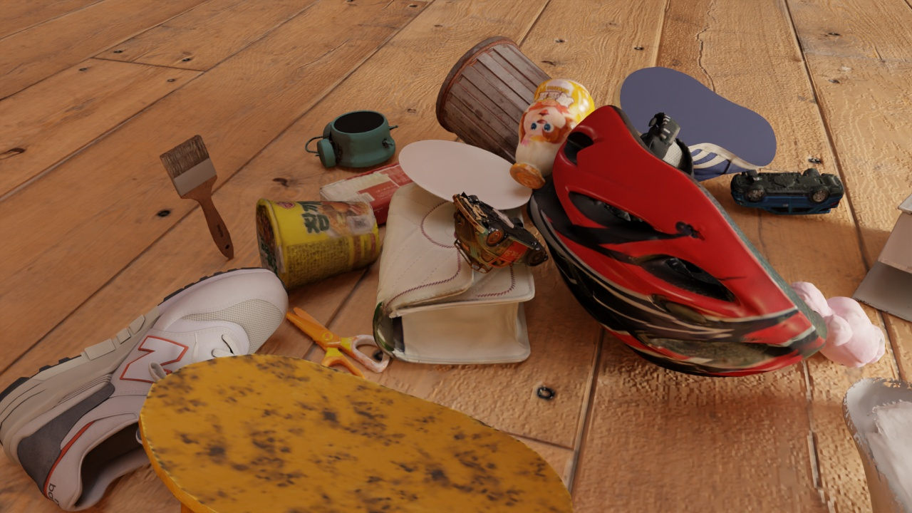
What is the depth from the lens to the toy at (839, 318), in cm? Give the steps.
Edges: (812, 283), (848, 367)
Physical span parallel to the image plane ≈ 7.9 cm
Span in pixels = √((848 - 812)² + (367 - 283)²) = 91 px
Focal length ≈ 650 px
Depth = focal length · physical span / span in pixels = 650 · 7.9 / 91 = 56.4 cm
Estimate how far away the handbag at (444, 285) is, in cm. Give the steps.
Edges: (416, 184), (417, 363)
Physical span parallel to the image plane ≈ 17.1 cm
Span in pixels = √((417 - 416)² + (363 - 184)²) = 179 px
Depth = focal length · physical span / span in pixels = 650 · 17.1 / 179 = 62.1 cm
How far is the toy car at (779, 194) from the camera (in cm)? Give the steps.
Edges: (730, 191), (844, 191)
Physical span parallel to the image plane ≈ 13.3 cm
Span in pixels = 844 - 730 = 114 px
Depth = focal length · physical span / span in pixels = 650 · 13.3 / 114 = 75.8 cm
